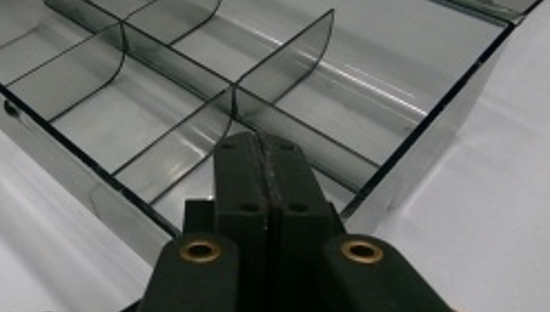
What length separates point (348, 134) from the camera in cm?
18.4

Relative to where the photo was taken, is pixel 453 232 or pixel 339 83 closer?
pixel 453 232

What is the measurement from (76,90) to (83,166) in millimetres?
81

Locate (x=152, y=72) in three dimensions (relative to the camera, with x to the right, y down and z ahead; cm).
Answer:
(-5.1, -3.5, 19.6)

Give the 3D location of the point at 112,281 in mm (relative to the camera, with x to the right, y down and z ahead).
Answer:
(-48, 37, 138)

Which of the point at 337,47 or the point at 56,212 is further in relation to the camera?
the point at 337,47

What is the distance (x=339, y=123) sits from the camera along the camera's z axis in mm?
187

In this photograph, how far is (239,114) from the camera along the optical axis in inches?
6.67

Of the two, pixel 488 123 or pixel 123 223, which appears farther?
pixel 488 123

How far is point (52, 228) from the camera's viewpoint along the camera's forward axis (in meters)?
0.148

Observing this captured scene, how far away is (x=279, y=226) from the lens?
76 millimetres

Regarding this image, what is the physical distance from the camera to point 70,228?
14.9 cm

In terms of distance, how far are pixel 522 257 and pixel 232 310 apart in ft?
0.408

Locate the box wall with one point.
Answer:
[399, 141]

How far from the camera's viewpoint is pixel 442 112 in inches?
4.92

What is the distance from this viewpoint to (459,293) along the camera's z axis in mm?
145

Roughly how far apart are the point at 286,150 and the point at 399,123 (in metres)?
0.101

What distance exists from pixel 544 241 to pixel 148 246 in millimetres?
122
